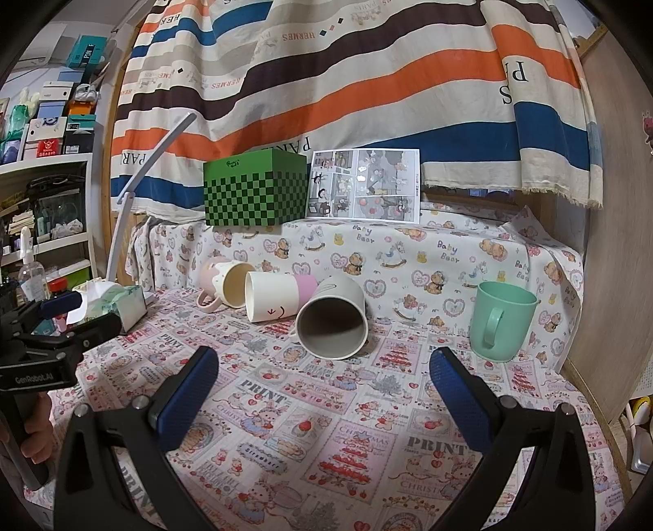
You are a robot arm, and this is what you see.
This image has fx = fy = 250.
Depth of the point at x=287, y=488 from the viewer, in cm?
~12.6 centimetres
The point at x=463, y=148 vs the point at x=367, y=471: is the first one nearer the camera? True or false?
false
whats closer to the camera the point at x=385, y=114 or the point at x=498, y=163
the point at x=498, y=163
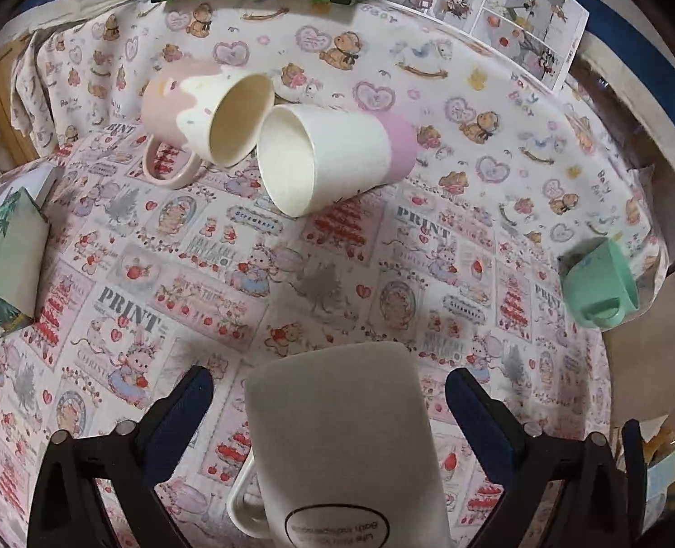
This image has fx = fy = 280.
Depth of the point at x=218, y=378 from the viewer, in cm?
~13.7 centimetres
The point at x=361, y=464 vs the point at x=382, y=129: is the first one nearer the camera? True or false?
true
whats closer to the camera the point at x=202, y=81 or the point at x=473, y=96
the point at x=202, y=81
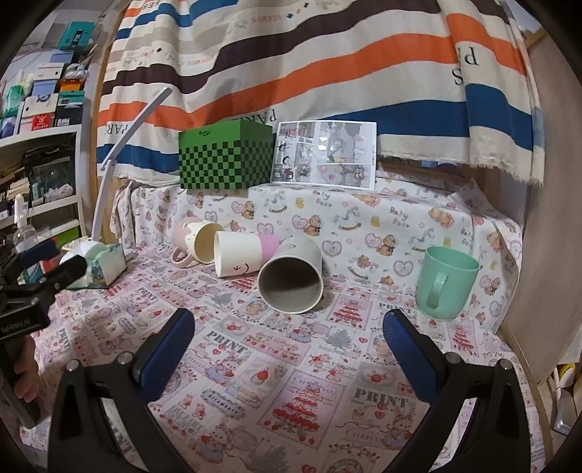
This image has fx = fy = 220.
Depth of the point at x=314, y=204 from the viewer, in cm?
~37.0 centimetres
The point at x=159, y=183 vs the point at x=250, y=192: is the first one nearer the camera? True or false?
false
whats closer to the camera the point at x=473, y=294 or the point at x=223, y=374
the point at x=223, y=374
